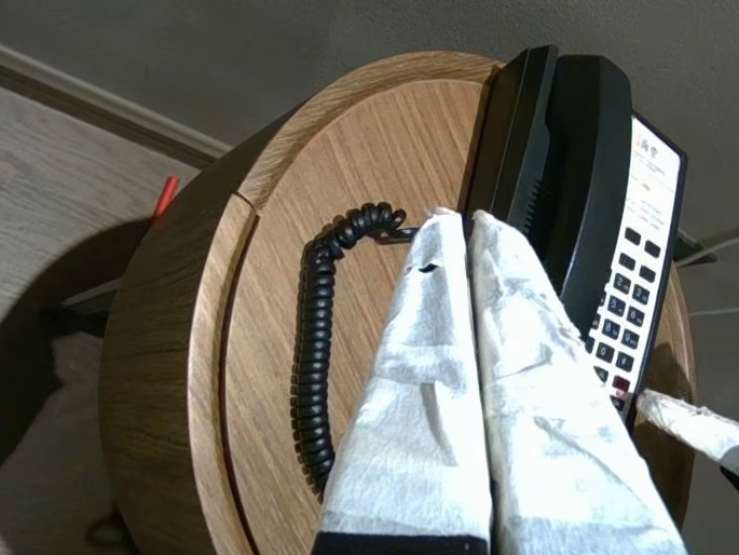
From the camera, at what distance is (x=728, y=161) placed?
2.265ft

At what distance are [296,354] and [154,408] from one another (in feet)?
0.238

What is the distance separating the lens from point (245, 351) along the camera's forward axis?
0.335 meters

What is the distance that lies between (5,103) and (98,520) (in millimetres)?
499

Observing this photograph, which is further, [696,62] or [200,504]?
[696,62]

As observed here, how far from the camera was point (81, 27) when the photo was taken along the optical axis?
698 millimetres

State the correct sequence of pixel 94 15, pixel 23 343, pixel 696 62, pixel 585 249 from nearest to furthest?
pixel 585 249
pixel 696 62
pixel 94 15
pixel 23 343

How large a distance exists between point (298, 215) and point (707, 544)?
0.982 m

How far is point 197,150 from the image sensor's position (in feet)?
2.988

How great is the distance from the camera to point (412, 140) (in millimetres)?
409

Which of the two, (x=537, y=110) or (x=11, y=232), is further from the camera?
(x=11, y=232)

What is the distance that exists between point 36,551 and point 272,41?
0.606 m

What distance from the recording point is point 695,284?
3.474 ft

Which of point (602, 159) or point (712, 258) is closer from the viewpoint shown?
point (602, 159)

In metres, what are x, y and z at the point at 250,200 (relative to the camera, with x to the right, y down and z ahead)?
(-0.056, -0.037, 0.344)

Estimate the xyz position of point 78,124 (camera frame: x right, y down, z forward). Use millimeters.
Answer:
(-349, -185, 865)

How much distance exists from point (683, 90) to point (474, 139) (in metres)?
0.270

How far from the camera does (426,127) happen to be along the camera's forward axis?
1.364 feet

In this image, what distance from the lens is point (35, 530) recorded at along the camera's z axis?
79.3cm

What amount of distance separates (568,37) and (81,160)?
23.33 inches

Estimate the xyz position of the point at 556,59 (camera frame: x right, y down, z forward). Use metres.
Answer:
(0.114, -0.130, 0.414)

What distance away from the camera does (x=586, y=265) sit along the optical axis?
0.371m

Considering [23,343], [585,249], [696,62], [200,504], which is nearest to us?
[200,504]
